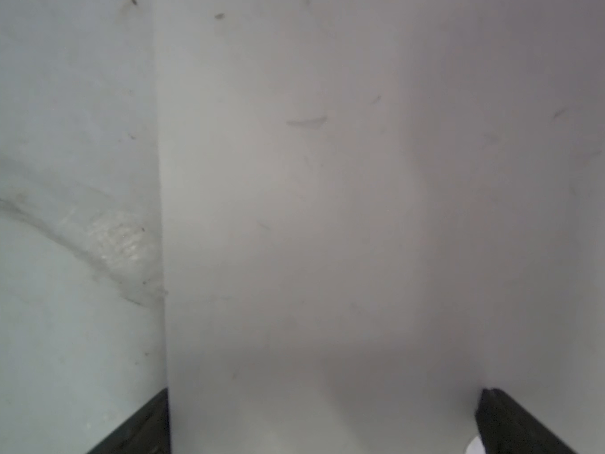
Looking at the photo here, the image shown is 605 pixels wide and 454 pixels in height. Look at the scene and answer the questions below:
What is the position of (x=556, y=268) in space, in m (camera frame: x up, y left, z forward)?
(-0.012, -0.078, 0.083)

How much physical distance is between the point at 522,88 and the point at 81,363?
14.1 centimetres

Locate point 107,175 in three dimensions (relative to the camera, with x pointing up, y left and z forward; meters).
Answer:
(0.012, 0.049, 0.083)

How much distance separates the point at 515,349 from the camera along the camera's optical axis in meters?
0.085

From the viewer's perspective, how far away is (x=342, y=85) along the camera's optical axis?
78mm

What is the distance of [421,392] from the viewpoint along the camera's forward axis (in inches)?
3.42

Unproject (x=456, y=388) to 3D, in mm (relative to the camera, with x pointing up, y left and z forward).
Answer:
(-47, -48, 86)

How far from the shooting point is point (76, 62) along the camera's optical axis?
0.261ft

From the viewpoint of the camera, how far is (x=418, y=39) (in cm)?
7.6

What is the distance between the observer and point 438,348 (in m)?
0.085

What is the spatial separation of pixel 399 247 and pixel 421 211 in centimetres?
1.1

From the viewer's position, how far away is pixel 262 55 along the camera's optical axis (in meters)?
0.079

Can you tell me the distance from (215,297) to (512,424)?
0.086 m

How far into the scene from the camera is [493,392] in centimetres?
8.4

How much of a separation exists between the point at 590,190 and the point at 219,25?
112mm

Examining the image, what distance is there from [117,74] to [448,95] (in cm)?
8.4

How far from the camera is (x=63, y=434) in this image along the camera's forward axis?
0.091 m

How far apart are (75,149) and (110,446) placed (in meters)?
0.068
